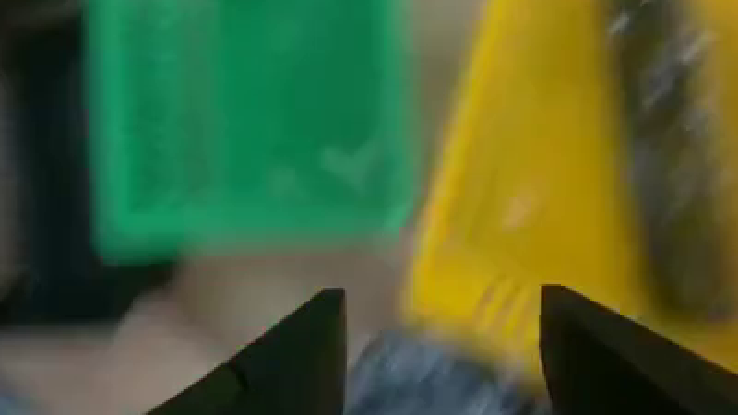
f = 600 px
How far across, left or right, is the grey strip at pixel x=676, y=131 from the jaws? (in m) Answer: Right: 0.080 meters.
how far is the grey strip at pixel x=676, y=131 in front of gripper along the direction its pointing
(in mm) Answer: 93 millimeters.
